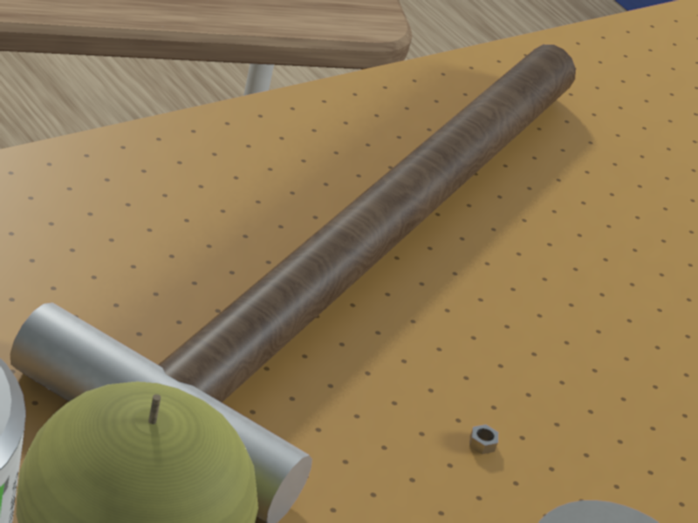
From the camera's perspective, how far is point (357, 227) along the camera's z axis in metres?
0.712

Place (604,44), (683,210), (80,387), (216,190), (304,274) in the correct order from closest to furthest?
(80,387) < (304,274) < (216,190) < (683,210) < (604,44)

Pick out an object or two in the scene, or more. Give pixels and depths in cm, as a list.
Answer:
- hammer [299, 279]: 68.0 cm

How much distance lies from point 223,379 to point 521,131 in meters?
0.240

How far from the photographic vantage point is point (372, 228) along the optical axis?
0.716 m

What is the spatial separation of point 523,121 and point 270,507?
0.276m

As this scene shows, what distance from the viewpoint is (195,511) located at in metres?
0.535

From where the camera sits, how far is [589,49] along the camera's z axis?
2.970 ft

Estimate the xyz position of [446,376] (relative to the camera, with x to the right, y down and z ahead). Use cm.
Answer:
(3.7, 4.4, 69.2)

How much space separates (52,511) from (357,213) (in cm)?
22.5

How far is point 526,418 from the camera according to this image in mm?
683

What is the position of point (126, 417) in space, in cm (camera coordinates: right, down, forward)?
(-6.7, 4.7, 54.5)

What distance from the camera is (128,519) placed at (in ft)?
1.735

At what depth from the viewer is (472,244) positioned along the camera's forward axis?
761 millimetres

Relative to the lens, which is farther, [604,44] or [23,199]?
[604,44]

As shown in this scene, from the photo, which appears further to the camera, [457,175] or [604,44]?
[604,44]

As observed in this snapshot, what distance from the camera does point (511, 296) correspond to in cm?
73.9

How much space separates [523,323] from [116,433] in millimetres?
235
